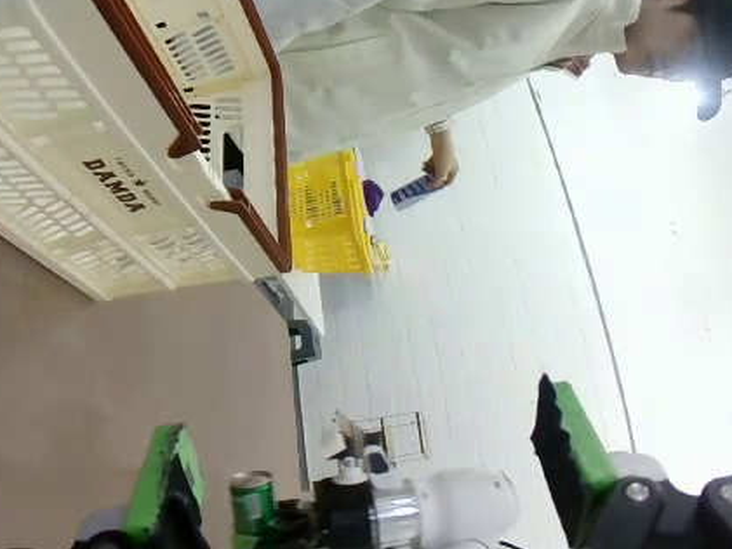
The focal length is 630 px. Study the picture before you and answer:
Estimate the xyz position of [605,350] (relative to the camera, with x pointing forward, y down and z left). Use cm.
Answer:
(395.6, 50.9, -158.5)

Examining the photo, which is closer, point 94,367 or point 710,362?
point 94,367

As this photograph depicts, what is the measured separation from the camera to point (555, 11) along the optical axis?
90.4cm

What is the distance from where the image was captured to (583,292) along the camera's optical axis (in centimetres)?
408.6

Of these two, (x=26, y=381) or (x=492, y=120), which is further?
(x=492, y=120)

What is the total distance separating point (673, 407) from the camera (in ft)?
12.359

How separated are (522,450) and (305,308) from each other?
2720mm

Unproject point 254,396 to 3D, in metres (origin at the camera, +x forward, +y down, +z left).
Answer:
(1.073, 0.214, 0.192)

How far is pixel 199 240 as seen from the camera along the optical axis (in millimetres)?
500

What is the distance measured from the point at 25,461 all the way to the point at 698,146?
4758 millimetres

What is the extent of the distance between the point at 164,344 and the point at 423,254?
3.698 metres

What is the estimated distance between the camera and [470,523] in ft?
2.239

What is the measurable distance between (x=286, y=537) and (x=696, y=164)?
14.572ft

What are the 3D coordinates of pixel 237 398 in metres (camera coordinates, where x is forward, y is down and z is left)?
(0.990, 0.202, 0.206)

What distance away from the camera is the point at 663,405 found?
378.3cm

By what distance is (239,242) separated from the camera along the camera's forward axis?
506 mm

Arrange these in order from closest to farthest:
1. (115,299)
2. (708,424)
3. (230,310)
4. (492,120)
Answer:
(115,299) → (230,310) → (708,424) → (492,120)

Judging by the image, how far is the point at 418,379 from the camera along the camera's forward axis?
13.632ft

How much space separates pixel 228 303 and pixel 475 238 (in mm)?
3472

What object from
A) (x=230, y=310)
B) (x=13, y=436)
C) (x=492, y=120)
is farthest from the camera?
(x=492, y=120)

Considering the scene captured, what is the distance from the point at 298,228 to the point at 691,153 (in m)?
3.739

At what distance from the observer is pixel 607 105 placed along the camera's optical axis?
441.4cm

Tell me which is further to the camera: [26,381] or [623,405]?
[623,405]
